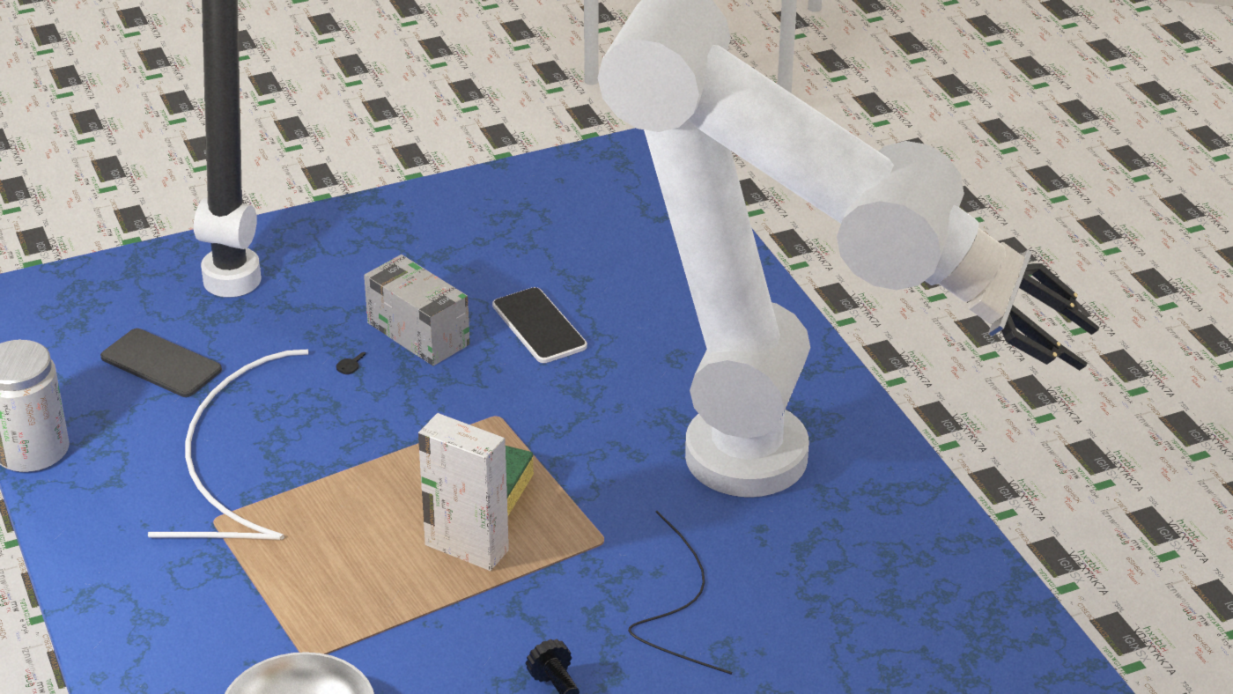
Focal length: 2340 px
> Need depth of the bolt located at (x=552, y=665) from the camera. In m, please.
~2.44 meters
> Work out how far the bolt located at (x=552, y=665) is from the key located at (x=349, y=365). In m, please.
~0.60 meters
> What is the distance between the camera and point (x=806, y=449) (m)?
~2.72 meters
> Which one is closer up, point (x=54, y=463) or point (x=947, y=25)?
point (x=54, y=463)
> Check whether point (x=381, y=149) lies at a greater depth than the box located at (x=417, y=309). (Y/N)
Y
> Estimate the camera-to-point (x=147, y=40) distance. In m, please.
~4.69 meters
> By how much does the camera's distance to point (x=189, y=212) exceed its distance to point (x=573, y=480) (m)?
~1.49 meters
